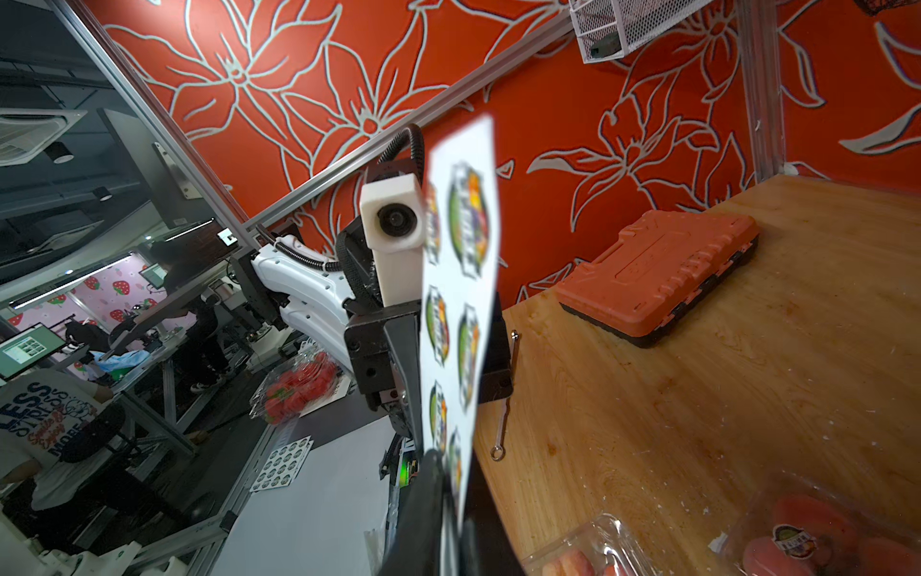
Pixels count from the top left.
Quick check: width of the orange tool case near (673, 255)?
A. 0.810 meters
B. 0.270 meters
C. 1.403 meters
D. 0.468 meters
B. 0.270 meters
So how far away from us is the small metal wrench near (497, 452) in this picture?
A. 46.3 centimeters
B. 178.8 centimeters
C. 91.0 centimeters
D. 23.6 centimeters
A. 46.3 centimeters
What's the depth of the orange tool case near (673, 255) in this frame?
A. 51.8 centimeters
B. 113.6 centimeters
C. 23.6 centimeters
A. 51.8 centimeters
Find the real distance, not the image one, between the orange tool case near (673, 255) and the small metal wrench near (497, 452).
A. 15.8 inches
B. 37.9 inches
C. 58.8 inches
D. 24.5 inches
A. 15.8 inches
